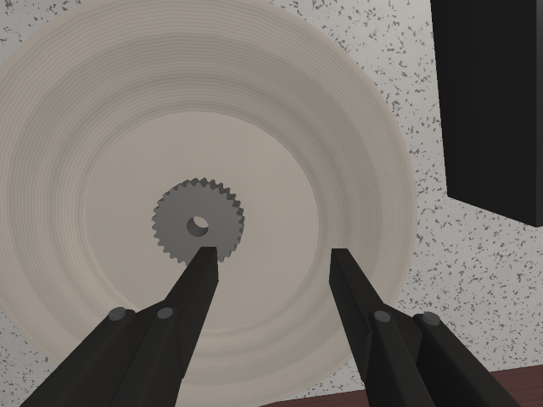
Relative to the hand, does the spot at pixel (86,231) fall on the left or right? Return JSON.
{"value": "left"}

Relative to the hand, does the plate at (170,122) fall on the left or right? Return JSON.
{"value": "left"}

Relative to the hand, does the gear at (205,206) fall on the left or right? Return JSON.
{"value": "left"}

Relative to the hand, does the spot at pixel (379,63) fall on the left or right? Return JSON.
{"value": "right"}

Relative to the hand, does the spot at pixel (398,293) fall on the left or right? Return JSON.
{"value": "right"}

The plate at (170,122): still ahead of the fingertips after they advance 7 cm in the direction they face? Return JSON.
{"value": false}

